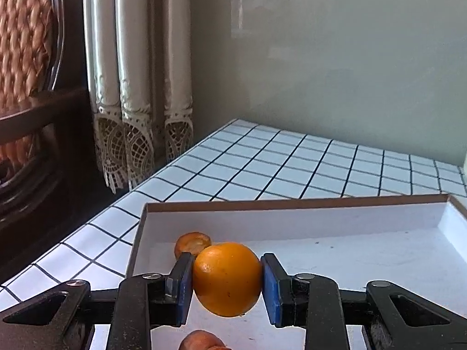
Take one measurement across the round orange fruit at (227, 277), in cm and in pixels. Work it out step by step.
Real span ≈ 3.1 cm
Edges: (227, 242), (227, 317)
Span in pixels = 317 - 242 = 75 px
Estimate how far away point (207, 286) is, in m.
0.13
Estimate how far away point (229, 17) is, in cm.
58.7
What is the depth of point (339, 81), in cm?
55.0
